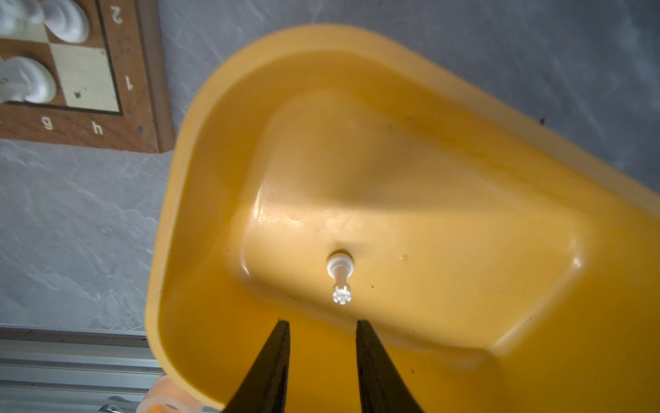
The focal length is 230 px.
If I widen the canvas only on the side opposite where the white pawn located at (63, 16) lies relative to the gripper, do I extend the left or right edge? right
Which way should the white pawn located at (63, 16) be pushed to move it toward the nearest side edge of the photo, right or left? left
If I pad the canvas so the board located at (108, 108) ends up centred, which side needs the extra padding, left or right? left
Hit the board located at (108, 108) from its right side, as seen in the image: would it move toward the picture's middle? no
